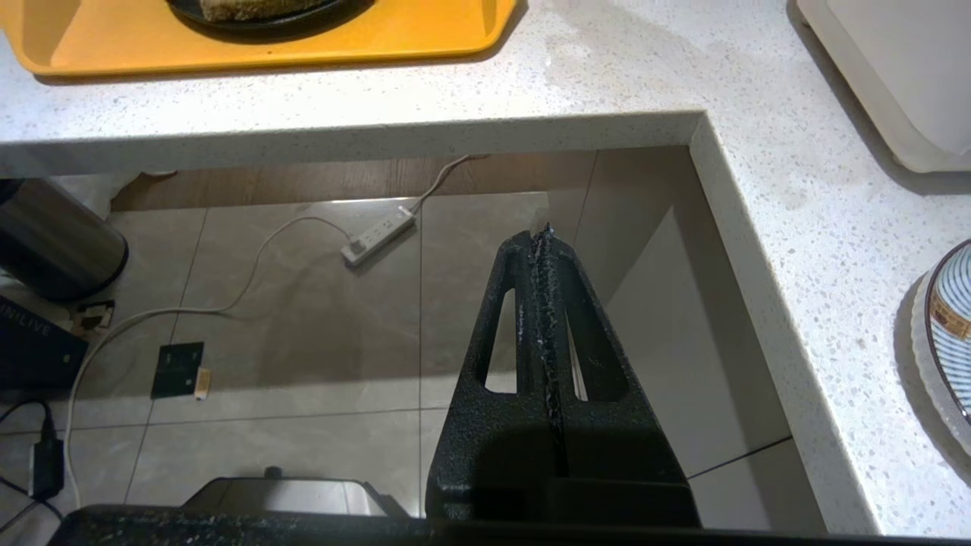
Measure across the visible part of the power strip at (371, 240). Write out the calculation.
Actual size ≈ 21.3 cm
Edge pixels: (345, 260), (410, 212)
Apparent size = √((410 − 345)² + (260 − 212)²) = 81 px
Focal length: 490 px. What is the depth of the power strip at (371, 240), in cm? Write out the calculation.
Distance = focal length × actual size ÷ apparent size = 490 × 21.3 ÷ 81 = 128.9 cm
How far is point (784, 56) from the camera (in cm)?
39.9
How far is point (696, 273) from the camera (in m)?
0.446
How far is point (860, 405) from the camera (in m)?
0.258
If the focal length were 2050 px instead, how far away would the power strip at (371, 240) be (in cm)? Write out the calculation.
Distance = focal length × actual size ÷ apparent size = 2050 × 21.3 ÷ 81 = 539.1 cm
